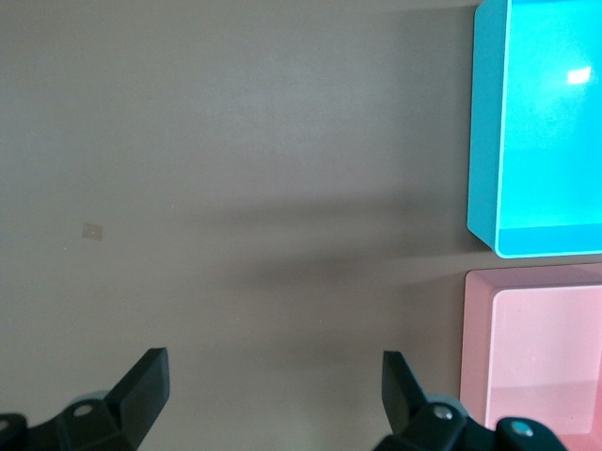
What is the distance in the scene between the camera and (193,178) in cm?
51.7

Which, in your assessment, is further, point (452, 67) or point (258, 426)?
point (258, 426)

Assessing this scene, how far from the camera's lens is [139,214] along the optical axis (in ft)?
1.732

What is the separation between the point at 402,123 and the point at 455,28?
13.8cm

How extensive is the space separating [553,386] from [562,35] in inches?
20.87

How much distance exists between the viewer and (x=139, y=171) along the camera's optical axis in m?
0.515

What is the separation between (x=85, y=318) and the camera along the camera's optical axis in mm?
563

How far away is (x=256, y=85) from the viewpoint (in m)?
0.491

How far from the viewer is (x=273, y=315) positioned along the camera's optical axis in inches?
22.13

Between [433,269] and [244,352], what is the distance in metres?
0.321

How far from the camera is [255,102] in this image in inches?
19.51

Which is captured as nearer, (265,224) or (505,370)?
(265,224)

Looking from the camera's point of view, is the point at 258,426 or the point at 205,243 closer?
the point at 205,243

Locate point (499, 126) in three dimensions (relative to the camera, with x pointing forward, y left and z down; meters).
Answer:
(0.411, -0.223, -0.115)

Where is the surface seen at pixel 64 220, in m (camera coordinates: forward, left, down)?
(0.529, 0.351, -0.010)

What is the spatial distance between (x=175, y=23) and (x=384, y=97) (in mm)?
294

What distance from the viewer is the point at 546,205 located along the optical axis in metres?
0.526

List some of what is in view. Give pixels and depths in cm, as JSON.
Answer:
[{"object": "blue bin", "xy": [484, 142], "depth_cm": 45.5}]
